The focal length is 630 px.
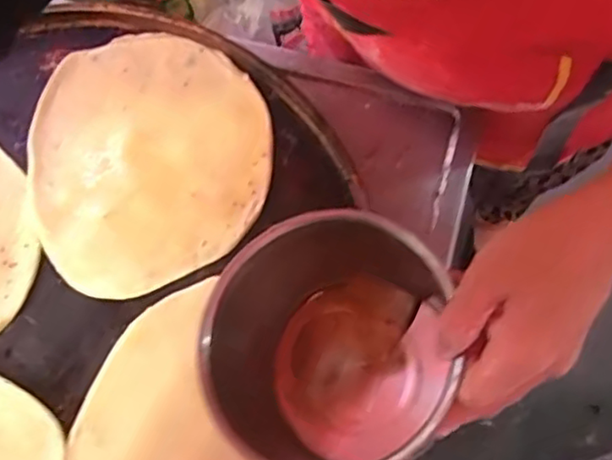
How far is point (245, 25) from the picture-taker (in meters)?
1.22

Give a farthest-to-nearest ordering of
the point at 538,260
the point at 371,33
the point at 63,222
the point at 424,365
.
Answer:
1. the point at 63,222
2. the point at 371,33
3. the point at 424,365
4. the point at 538,260

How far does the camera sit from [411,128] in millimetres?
615

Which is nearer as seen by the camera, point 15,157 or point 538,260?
point 538,260

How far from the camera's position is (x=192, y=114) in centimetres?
58.6

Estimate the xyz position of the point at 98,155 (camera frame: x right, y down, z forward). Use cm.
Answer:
(-19.0, -6.9, 58.0)

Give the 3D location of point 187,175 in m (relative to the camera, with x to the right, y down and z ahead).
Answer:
(-0.108, -0.050, 0.573)

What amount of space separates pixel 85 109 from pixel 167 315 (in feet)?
0.70

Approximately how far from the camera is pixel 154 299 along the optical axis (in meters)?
0.55

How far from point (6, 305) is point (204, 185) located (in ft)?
0.67

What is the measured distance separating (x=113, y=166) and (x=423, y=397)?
342 mm

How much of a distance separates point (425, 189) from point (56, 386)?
374mm

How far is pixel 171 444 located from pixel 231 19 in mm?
914

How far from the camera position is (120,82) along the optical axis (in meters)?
0.60

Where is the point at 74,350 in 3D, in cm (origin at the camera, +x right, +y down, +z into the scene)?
(-20.0, 10.4, 54.8)

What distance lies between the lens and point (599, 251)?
11.80 inches

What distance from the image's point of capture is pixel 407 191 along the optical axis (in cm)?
60.4

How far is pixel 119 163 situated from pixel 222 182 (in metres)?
0.10

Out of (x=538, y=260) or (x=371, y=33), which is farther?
(x=371, y=33)

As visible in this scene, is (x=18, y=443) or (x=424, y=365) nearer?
(x=424, y=365)

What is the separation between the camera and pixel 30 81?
2.006ft

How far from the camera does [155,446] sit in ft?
1.68

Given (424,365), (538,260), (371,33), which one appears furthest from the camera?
(371,33)
